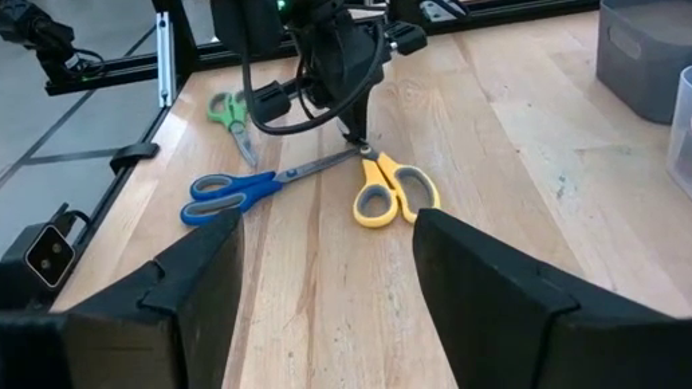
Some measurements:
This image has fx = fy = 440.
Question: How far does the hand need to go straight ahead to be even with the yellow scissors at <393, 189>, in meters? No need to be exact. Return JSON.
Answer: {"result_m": 0.26}

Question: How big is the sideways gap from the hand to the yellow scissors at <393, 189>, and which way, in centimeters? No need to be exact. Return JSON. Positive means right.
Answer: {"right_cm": 8}

